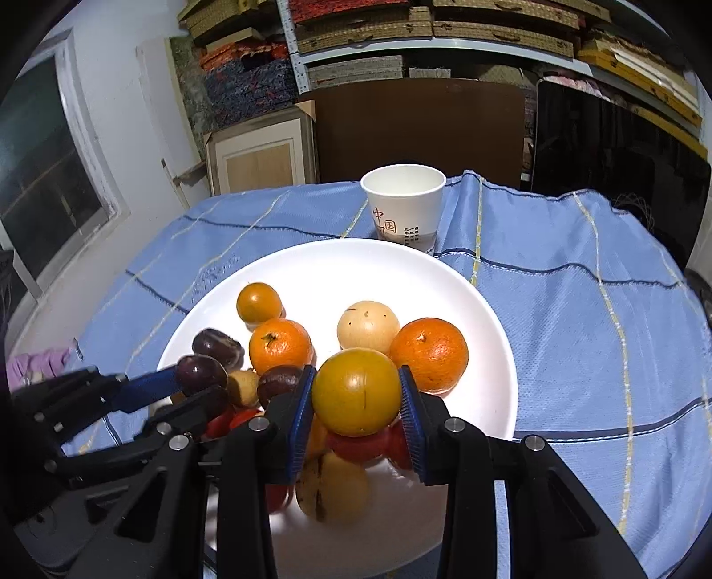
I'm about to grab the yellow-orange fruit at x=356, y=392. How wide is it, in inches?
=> About 1.4 inches.
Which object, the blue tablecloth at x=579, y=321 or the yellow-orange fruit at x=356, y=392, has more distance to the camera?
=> The blue tablecloth.
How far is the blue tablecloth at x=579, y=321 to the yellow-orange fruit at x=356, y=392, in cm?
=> About 21.1 centimeters.
